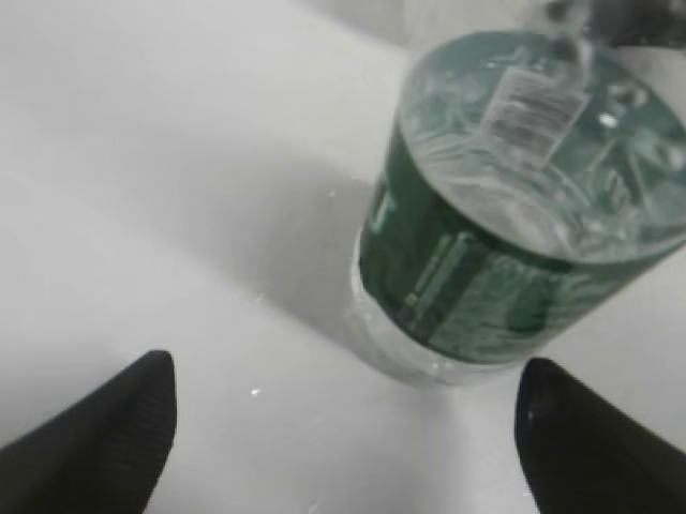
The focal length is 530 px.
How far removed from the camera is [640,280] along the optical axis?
7.03 inches

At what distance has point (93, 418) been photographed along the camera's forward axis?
0.087 meters

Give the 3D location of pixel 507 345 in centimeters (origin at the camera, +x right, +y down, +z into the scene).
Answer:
(3.7, 2.4, 12.0)

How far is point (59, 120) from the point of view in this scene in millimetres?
185

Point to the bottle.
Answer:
(515, 214)

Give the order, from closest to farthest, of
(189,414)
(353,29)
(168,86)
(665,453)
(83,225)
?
(665,453) < (189,414) < (83,225) < (168,86) < (353,29)

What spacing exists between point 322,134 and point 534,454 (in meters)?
0.130

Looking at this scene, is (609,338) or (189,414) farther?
(609,338)

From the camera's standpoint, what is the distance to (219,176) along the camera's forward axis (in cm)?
18.1

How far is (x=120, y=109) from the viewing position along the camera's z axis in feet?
0.629

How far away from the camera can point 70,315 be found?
14.9 centimetres

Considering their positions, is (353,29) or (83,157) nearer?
(83,157)

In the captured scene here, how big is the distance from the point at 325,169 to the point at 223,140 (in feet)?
0.125

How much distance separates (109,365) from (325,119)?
0.375ft

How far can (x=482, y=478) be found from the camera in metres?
0.139

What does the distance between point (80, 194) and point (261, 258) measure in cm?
6.2

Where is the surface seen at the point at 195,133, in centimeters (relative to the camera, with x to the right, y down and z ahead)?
(-5.3, -3.8, 19.0)

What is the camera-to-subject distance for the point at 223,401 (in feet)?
0.464
